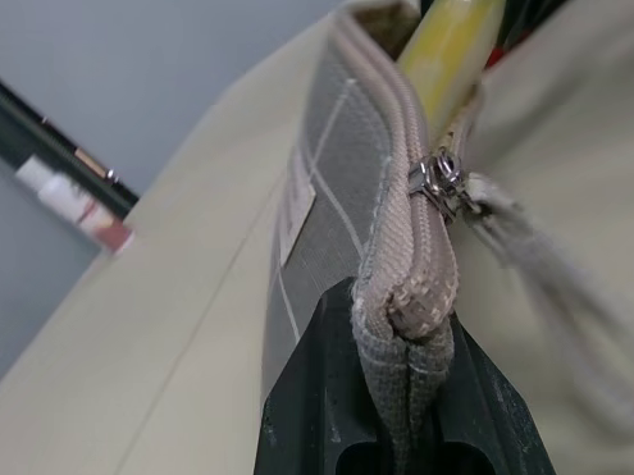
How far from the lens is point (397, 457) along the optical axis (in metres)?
0.063

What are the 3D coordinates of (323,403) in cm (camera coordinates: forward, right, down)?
(6.1, 0.1, 2.0)

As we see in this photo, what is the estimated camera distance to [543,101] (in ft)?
0.676

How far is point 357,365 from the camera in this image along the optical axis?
65 millimetres

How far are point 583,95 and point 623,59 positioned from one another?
0.020 m

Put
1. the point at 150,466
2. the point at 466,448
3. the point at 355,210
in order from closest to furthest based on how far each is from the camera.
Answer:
1. the point at 466,448
2. the point at 355,210
3. the point at 150,466

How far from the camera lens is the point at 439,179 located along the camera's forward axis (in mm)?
80

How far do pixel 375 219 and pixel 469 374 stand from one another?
2.6cm

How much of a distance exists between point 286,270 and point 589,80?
0.140 metres

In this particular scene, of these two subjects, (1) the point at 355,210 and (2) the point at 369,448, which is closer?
(2) the point at 369,448

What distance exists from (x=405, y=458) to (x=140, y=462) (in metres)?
0.217

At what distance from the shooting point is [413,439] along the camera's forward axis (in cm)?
6.3

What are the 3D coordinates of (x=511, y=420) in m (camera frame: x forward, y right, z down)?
(0.061, 0.024, 0.023)

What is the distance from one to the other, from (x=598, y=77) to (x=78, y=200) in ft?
1.606

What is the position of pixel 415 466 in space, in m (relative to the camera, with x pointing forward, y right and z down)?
(0.064, 0.013, 0.030)

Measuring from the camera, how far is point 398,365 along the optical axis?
2.42 inches

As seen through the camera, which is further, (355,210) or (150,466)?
(150,466)

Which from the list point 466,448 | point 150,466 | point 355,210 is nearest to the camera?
point 466,448

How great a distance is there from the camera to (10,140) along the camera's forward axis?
30.40 inches

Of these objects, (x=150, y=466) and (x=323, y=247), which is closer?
(x=323, y=247)

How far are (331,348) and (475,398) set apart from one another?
0.76 inches

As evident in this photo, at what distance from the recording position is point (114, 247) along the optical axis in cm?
59.3

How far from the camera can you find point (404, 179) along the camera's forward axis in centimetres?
8.2
